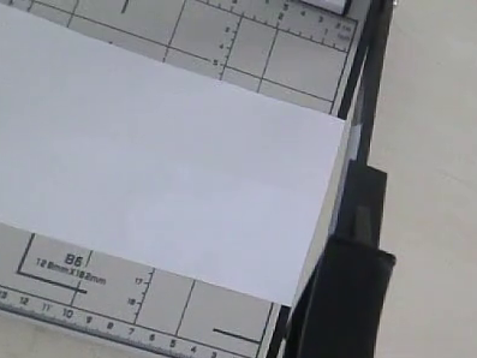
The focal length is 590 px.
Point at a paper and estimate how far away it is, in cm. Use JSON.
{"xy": [73, 138], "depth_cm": 29.5}
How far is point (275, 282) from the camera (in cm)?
29.5
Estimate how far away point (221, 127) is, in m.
0.306
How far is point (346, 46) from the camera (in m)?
0.323
